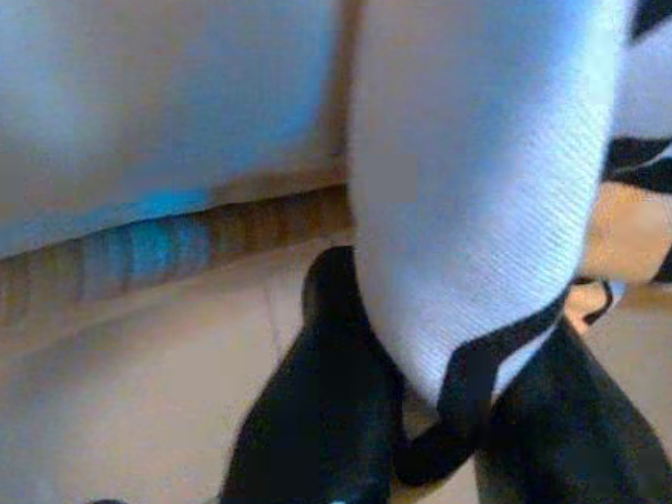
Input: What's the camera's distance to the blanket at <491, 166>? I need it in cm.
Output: 5.4cm
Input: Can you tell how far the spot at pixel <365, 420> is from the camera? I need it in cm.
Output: 6.2cm
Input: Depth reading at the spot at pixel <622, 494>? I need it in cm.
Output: 5.8cm
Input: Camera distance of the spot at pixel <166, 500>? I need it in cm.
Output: 56.9cm
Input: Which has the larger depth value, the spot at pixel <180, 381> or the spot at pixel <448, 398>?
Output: the spot at pixel <180, 381>
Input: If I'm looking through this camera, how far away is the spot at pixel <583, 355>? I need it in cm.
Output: 6.7cm
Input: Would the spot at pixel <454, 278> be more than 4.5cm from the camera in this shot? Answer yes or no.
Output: yes
